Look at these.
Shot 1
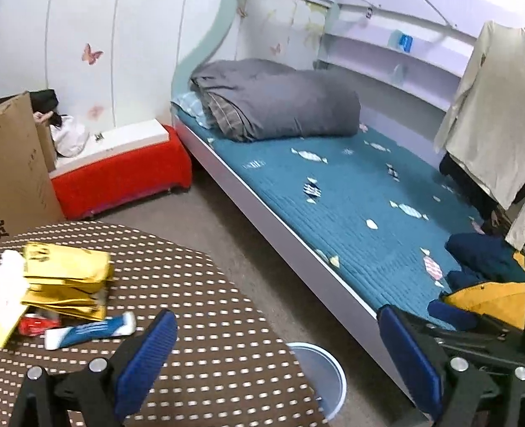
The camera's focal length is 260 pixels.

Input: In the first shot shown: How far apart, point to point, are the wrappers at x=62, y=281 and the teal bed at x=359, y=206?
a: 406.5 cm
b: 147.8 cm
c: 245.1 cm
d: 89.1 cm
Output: d: 89.1 cm
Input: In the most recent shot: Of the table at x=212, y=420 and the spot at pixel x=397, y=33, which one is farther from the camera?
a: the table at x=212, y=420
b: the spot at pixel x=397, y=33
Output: b: the spot at pixel x=397, y=33
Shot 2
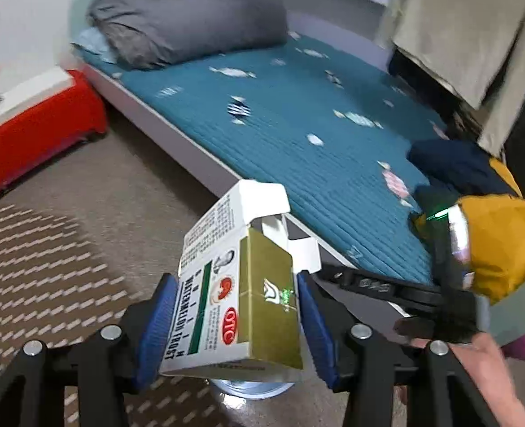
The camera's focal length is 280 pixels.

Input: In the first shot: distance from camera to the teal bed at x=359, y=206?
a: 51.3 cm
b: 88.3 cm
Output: b: 88.3 cm
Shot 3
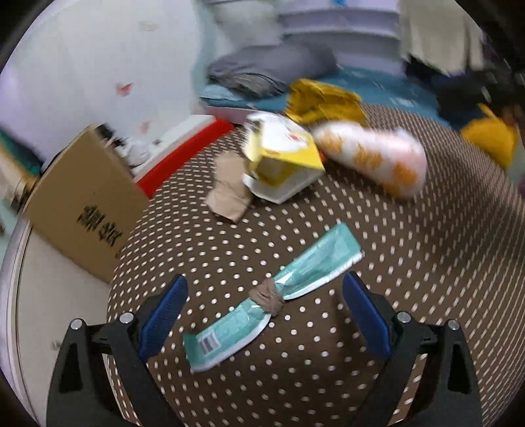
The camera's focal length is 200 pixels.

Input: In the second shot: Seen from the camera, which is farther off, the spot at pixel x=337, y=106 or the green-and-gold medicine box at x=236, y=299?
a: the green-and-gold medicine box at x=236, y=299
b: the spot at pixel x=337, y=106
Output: b: the spot at pixel x=337, y=106
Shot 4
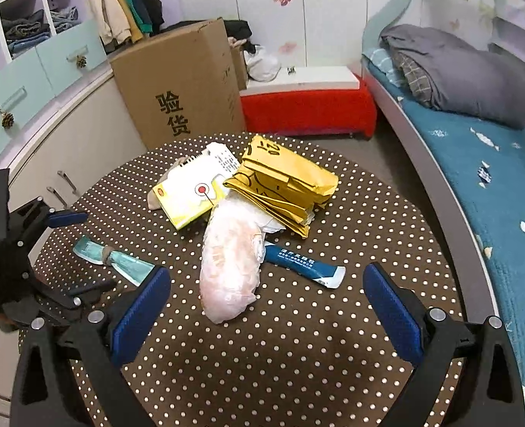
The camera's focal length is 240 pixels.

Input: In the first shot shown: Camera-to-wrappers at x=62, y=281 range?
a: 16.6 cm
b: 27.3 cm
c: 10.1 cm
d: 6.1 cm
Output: a: 16.6 cm
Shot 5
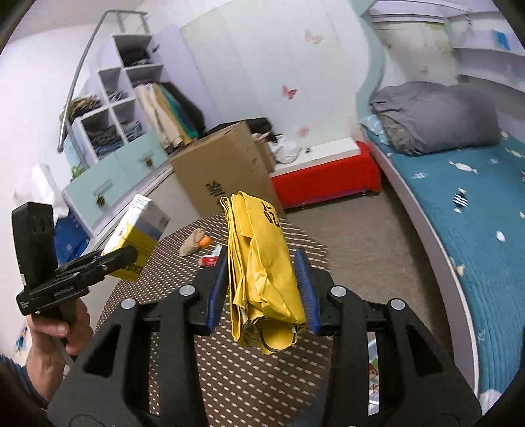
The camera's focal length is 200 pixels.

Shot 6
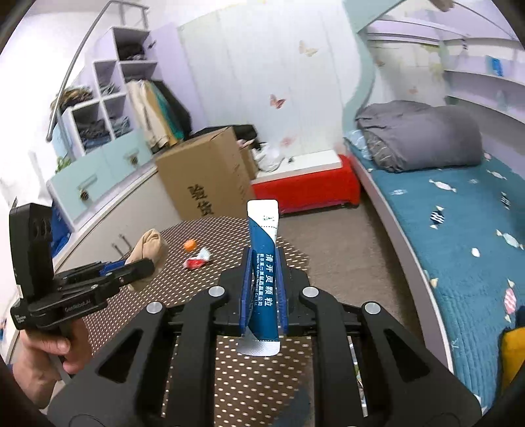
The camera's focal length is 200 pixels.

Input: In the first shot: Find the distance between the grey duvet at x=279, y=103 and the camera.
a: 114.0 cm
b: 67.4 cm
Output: a: 114.0 cm
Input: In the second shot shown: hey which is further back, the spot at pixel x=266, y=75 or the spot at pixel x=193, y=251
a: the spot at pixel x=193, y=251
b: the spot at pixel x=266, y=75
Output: b: the spot at pixel x=266, y=75
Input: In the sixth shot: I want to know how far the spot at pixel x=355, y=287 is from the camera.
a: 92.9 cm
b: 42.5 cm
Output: a: 92.9 cm
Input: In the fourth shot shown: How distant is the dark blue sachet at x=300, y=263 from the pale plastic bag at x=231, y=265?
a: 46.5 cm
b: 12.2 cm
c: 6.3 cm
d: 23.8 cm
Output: c: 6.3 cm
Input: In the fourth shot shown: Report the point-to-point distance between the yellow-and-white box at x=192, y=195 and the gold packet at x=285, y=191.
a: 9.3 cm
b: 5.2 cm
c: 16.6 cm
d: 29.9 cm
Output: a: 9.3 cm
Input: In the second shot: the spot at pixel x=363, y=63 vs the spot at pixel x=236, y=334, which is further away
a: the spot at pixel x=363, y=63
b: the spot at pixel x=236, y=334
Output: a: the spot at pixel x=363, y=63
